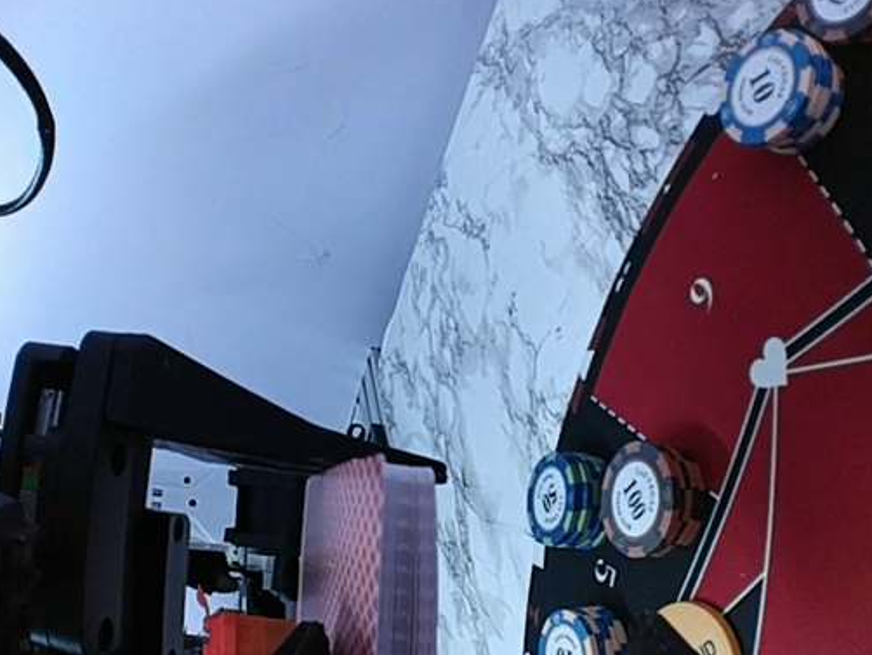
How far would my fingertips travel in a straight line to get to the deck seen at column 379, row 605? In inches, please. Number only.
0.8
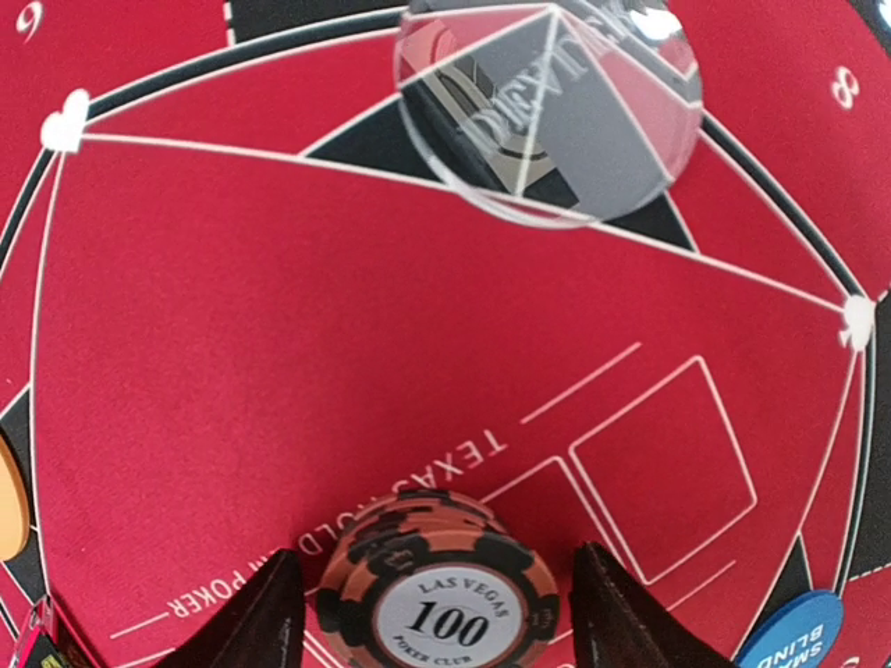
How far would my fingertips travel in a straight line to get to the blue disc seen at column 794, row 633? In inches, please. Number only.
4.7
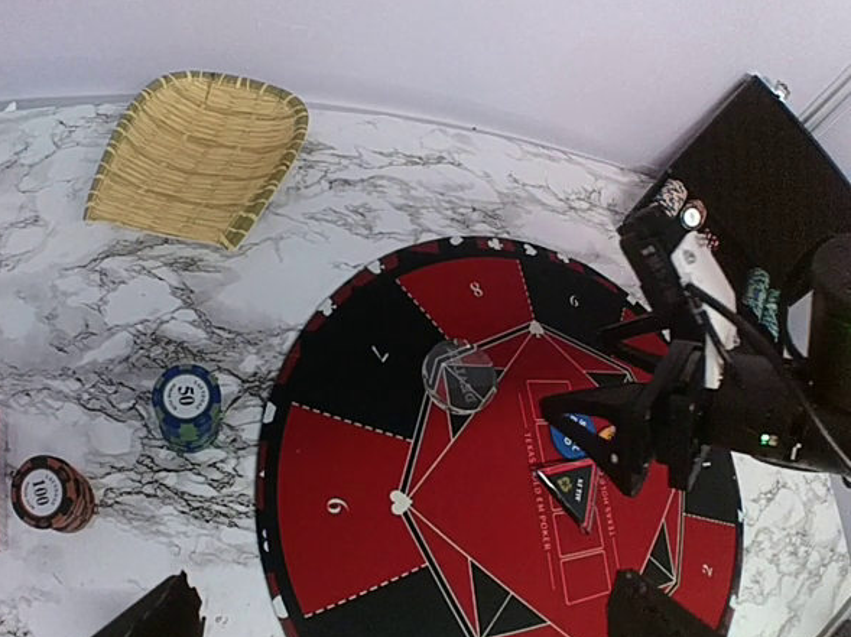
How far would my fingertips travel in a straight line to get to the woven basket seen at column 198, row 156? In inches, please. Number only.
16.4
